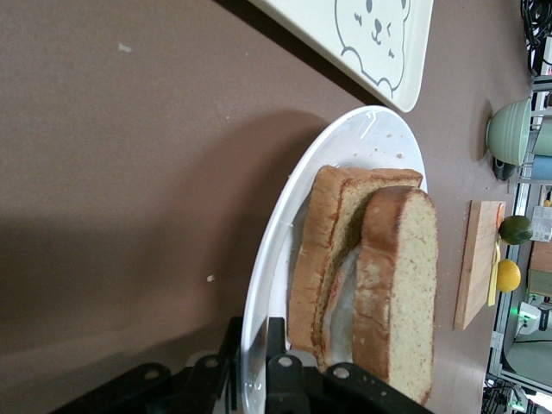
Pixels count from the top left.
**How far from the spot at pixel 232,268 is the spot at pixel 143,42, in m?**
Roughly 0.104 meters.

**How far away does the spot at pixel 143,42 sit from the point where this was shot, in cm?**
It's 11.9 centimeters away.

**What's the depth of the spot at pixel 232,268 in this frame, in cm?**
16.6 centimeters or so.

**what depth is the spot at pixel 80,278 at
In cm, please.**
It's roughly 11.3 centimeters from the lens.

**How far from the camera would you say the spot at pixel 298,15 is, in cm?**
It's roughly 17.8 centimeters from the lens.

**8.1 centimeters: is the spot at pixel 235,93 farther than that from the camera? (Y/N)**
Y

